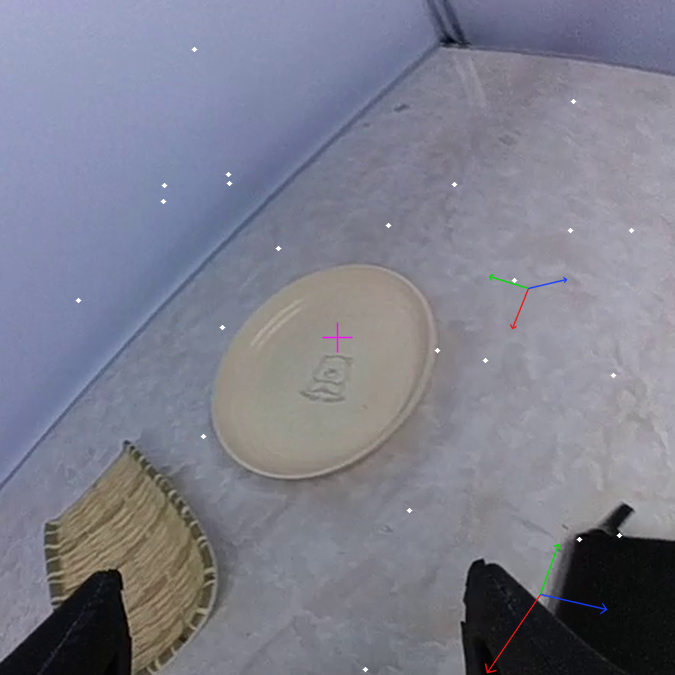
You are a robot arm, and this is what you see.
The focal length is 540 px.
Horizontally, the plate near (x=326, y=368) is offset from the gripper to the right.
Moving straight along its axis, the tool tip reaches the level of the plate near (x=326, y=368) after 32.7 cm.
